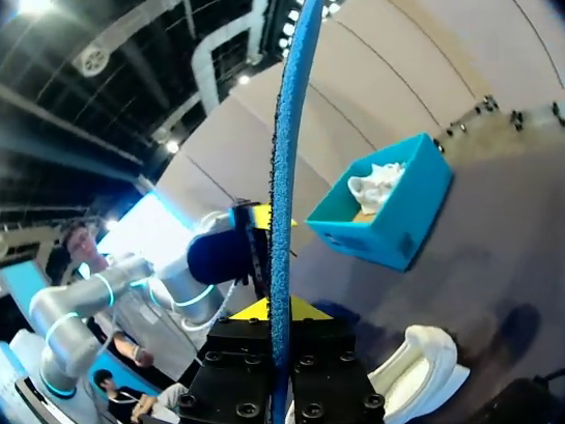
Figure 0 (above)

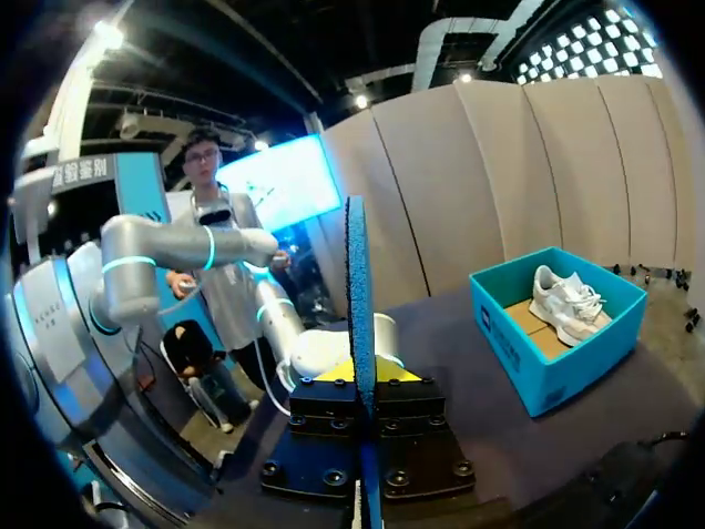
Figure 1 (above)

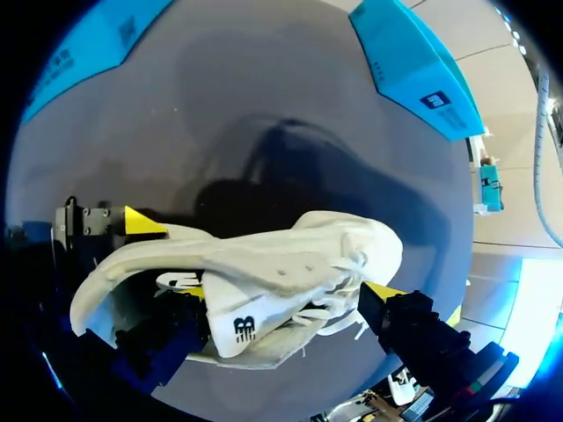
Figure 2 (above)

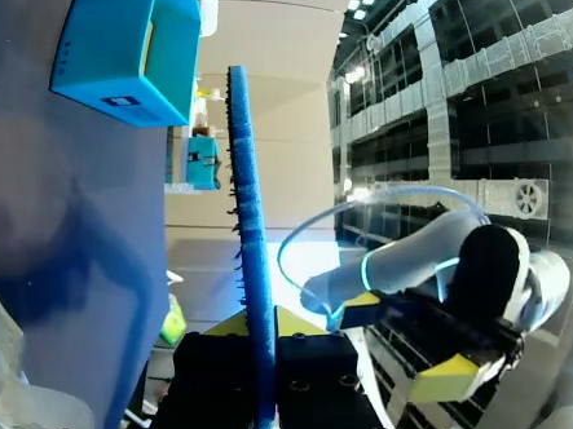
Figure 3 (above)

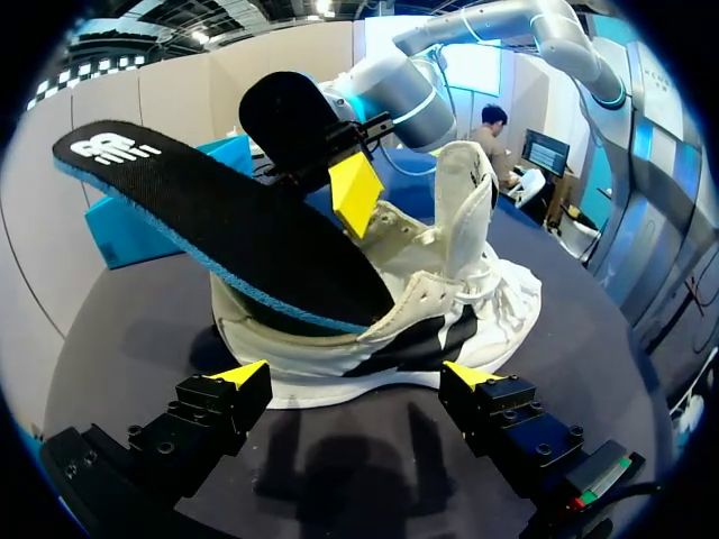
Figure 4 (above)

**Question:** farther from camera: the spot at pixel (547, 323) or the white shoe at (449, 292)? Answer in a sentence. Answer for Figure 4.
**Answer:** Comparing the spot at pixel (547, 323) with the white shoe at (449, 292), the object at greater depth is the spot at pixel (547, 323).

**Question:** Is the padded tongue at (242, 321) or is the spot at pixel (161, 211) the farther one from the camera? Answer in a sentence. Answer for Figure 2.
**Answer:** Of the padded tongue at (242, 321) and the spot at pixel (161, 211), the one sitting further away is the spot at pixel (161, 211).

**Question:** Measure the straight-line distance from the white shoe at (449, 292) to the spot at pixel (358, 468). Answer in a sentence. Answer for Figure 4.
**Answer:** distance from the white shoe at (449, 292) to the spot at pixel (358, 468) is roughly 0.4 feet

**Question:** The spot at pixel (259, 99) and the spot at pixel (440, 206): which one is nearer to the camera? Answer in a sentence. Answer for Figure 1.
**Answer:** From the camera's viewpoint, the closer of the spot at pixel (259, 99) and the spot at pixel (440, 206) is the spot at pixel (440, 206).

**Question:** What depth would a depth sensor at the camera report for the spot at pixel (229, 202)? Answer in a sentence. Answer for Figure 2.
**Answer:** Along the camera's viewing axis, the spot at pixel (229, 202) is 0.5 feet out.

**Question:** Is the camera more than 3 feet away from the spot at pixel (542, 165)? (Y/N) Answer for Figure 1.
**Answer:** Y

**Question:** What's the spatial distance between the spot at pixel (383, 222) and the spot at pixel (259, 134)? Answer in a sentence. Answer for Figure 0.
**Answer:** The actual distance between the spot at pixel (383, 222) and the spot at pixel (259, 134) is close to 5.3 feet.

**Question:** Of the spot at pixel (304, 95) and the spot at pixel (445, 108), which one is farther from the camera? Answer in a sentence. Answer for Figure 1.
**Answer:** Measured from the camera, the farther of the spot at pixel (445, 108) and the spot at pixel (304, 95) is the spot at pixel (304, 95).

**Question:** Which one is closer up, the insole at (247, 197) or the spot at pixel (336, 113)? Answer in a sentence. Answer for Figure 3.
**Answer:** Of the insole at (247, 197) and the spot at pixel (336, 113), the lower depth value goes to the insole at (247, 197).

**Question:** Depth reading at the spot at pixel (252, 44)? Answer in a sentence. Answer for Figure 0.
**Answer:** Along the camera's viewing axis, the spot at pixel (252, 44) is 14.7 feet out.

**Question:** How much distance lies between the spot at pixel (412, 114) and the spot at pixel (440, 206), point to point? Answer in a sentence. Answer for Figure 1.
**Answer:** The Euclidean distance from the spot at pixel (412, 114) to the spot at pixel (440, 206) measures 2.4 feet.

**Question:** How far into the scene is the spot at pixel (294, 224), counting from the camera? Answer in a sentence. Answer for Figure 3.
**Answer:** Looking through the camera, the spot at pixel (294, 224) is about 7.9 feet away.

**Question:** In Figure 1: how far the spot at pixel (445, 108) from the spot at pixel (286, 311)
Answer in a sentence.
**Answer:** The Euclidean distance from the spot at pixel (445, 108) to the spot at pixel (286, 311) measures 5.6 feet.

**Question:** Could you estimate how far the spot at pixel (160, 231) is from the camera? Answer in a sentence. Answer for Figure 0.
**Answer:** The camera sees the spot at pixel (160, 231) at a depth of 5.5 feet.

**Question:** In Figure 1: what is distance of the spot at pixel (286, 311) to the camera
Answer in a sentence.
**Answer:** The range from the camera to the spot at pixel (286, 311) is 1.7 feet.

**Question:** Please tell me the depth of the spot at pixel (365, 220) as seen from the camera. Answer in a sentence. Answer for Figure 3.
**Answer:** The camera is separated from the spot at pixel (365, 220) by 20.8 feet.

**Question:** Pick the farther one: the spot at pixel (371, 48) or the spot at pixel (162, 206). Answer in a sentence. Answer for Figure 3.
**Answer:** Checking the spot at pixel (371, 48) against the spot at pixel (162, 206), the farther from the camera turns out to be the spot at pixel (371, 48).

